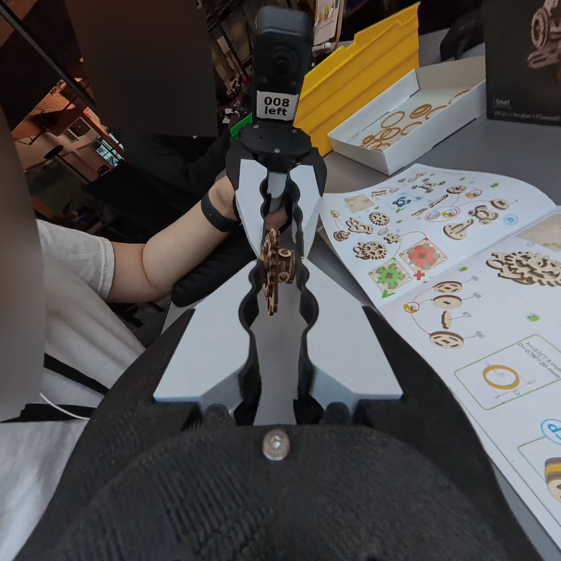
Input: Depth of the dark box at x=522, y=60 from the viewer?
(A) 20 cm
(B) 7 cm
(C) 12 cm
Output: (A) 20 cm
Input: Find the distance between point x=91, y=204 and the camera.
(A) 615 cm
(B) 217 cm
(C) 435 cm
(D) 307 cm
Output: (C) 435 cm
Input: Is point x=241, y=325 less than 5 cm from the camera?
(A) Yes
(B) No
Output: (B) No
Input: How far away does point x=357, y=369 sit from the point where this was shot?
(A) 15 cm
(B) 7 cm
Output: (B) 7 cm
